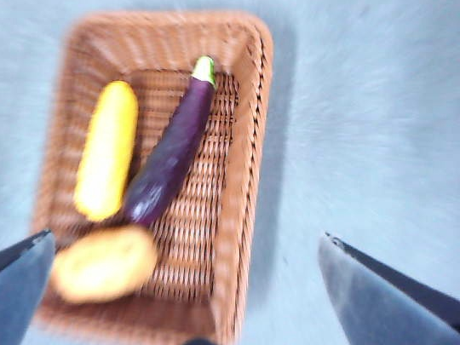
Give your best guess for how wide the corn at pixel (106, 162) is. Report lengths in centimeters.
4.4 cm

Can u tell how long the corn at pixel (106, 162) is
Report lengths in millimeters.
133 mm

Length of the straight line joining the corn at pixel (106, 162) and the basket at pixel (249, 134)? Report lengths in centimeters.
12.9 cm

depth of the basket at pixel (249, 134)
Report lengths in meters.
0.311 m

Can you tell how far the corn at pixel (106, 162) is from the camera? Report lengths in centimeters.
34.4 cm

